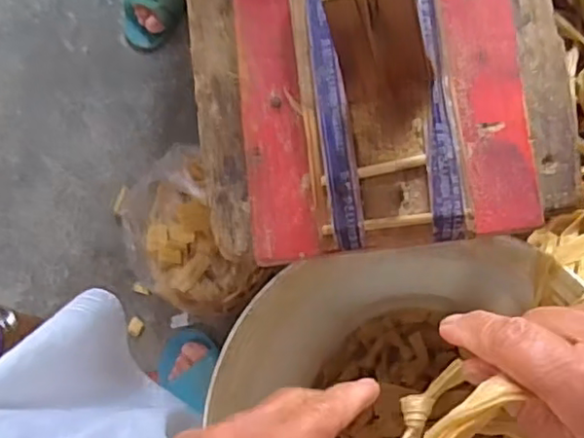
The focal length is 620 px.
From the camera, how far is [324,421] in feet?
0.857

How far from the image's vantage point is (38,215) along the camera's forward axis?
36.01 inches

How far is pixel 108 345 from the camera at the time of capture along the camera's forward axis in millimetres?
574

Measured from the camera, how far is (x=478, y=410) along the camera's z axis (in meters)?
0.213

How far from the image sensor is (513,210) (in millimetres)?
351

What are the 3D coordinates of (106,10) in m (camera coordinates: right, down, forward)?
(-0.258, -0.287, 0.980)

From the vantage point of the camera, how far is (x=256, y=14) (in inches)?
16.40

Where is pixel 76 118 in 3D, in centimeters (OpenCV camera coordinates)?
(-29.7, -13.2, 94.6)

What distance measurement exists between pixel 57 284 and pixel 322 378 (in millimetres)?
396

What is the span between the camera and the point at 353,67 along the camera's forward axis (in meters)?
0.342

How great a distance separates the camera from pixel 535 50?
38.8 cm

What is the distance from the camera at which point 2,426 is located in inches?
15.55

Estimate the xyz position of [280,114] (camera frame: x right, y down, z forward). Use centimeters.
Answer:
(-0.5, -6.0, 39.6)
